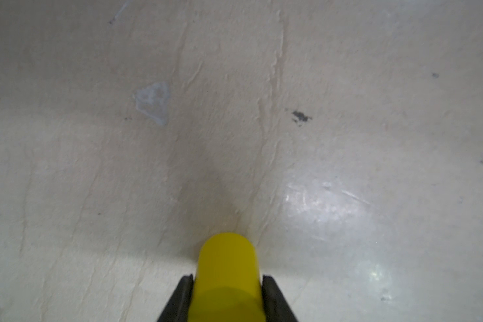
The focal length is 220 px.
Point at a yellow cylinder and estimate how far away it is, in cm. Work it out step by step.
Position in the image: (225, 313)
Endpoints: (193, 289), (261, 289)
Size in pixels = 261 − 193 = 68 px
True size ≈ 2.6 cm
Distance from the camera = focal length × true size / size in pixels = 220 × 2.6 / 68 = 8.4 cm
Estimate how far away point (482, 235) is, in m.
0.104
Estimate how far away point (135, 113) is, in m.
0.098
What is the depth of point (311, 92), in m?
0.093
